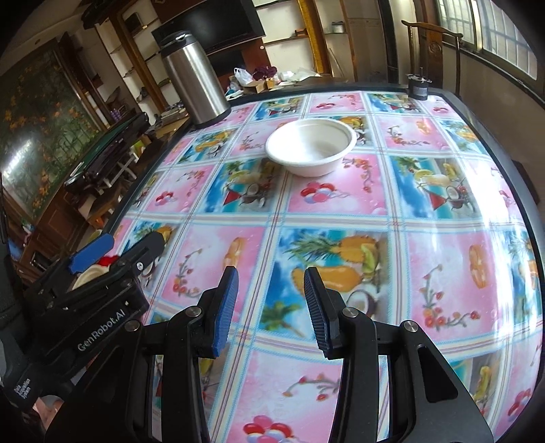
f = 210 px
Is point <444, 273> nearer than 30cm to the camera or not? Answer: Yes.
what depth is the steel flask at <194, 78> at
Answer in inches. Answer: Estimated at 17.3in.
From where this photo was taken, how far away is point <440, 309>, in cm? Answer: Somewhere near 14.2cm.
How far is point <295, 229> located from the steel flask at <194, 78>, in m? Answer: Estimated: 0.494m.
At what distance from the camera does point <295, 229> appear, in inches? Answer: Approximately 9.8in.
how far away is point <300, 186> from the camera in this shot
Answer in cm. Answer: Maybe 28.6cm.
